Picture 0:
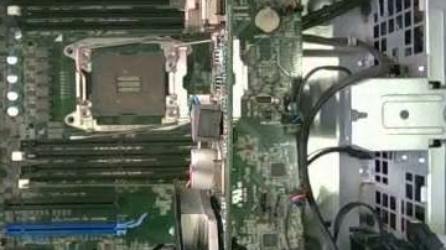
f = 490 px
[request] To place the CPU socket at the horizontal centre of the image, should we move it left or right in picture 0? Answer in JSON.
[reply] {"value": "right"}
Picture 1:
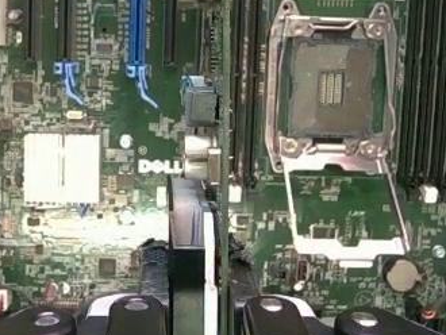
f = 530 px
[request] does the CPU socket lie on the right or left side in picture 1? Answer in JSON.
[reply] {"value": "right"}
